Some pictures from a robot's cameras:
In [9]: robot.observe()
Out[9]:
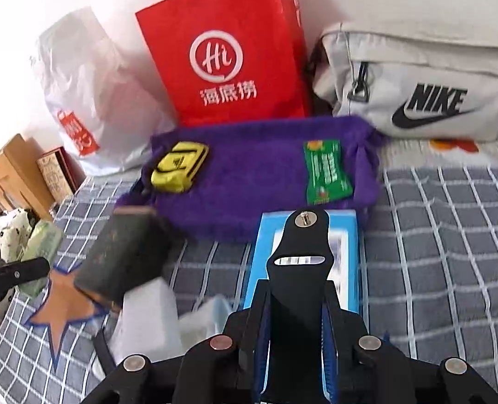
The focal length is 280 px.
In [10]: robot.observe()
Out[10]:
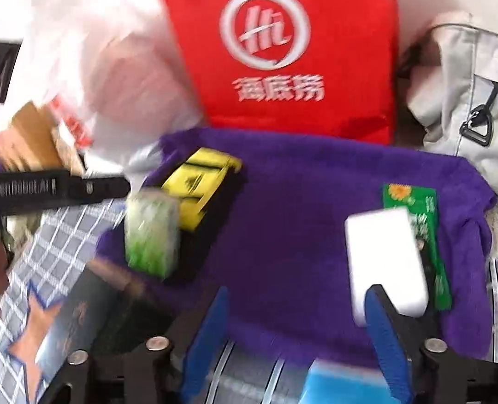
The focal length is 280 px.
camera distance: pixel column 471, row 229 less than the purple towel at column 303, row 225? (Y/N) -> Y.
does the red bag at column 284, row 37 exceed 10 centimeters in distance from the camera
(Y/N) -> Y.
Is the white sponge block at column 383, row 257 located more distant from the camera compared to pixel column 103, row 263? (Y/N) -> N.
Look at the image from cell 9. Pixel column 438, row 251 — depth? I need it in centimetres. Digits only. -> 23.8
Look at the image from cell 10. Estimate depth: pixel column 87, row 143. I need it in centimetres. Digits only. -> 33.6
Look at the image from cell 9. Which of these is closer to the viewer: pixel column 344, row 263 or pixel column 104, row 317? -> pixel column 344, row 263
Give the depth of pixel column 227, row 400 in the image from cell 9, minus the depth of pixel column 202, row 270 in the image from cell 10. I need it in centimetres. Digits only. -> -19.0
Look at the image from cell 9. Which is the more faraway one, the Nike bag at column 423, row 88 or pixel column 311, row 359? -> Nike bag at column 423, row 88
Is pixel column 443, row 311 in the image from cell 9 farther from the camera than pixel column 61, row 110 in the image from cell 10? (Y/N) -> N.
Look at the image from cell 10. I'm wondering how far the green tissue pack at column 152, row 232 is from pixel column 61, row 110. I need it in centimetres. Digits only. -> 22.8
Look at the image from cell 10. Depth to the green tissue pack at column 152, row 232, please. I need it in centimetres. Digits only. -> 23.7
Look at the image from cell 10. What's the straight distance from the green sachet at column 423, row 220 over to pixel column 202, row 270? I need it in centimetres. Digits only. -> 20.4
